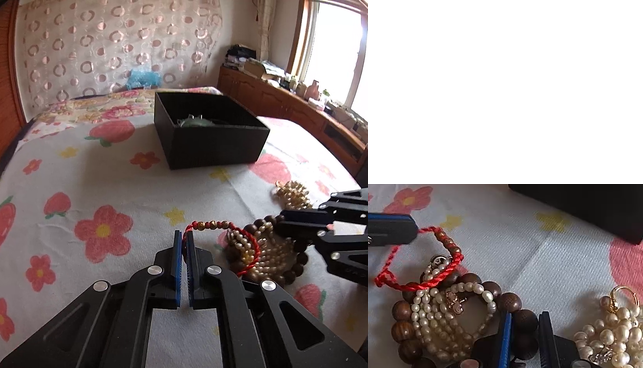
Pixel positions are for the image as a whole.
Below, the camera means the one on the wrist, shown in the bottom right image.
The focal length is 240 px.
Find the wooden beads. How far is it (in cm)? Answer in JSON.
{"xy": [515, 306], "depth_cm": 12.7}
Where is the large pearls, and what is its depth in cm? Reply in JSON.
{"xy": [631, 337], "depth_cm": 10.6}
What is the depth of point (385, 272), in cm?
14.7
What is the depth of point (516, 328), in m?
0.117
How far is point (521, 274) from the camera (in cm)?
15.2
